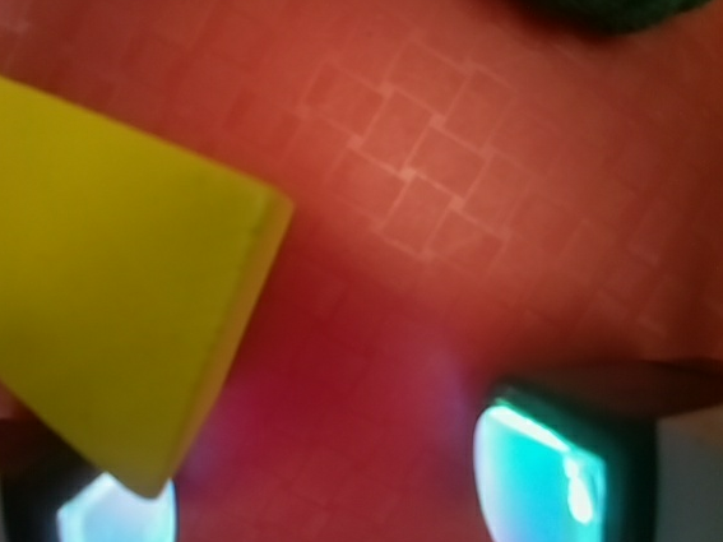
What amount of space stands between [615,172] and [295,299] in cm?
6.5

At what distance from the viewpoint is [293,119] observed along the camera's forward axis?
0.244 ft

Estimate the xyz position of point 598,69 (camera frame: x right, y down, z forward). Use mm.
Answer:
(44, -37, 78)

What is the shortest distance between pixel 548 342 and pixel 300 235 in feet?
0.173

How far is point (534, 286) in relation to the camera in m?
0.082

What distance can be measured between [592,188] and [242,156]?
6.5 cm

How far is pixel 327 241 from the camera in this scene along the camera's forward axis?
0.077 meters

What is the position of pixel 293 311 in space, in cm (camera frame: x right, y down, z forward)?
(-1.3, 0.8, 7.8)

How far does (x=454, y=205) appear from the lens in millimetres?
79

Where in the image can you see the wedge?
(100, 307)

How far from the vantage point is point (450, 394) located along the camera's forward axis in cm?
8.3

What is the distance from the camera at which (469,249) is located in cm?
8.0

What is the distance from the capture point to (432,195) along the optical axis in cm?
7.8

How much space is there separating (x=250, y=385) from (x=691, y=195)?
95 mm

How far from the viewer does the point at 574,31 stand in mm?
77
